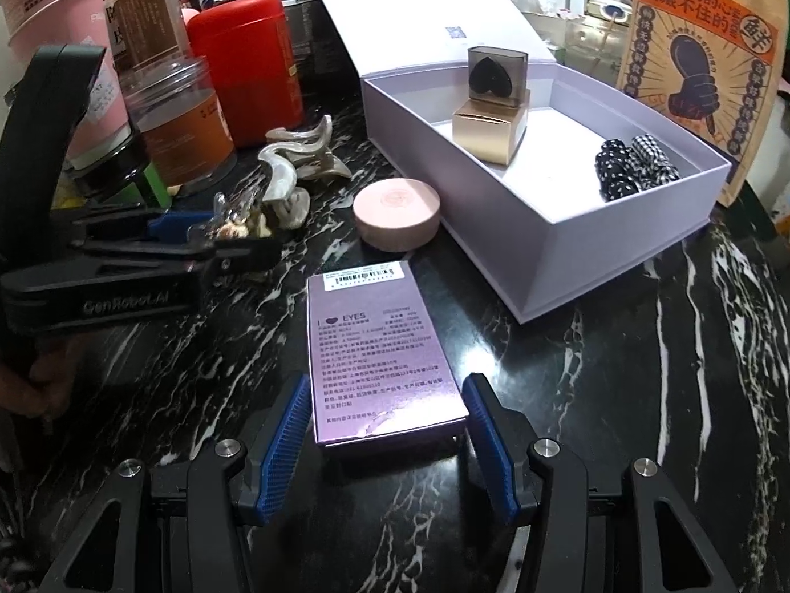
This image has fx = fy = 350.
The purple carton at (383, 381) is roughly 2 inches across.
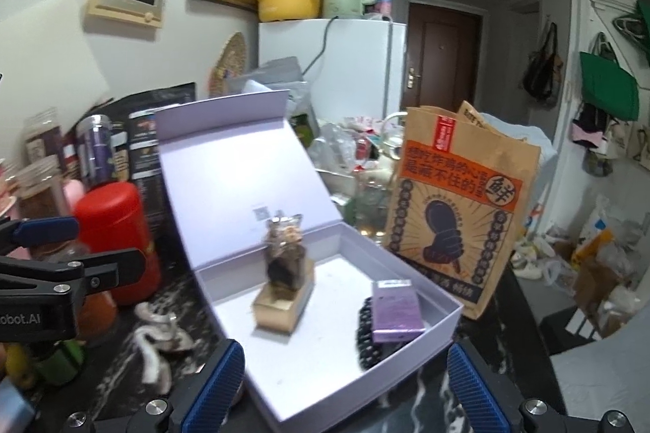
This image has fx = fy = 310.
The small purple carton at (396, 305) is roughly 2 inches across.
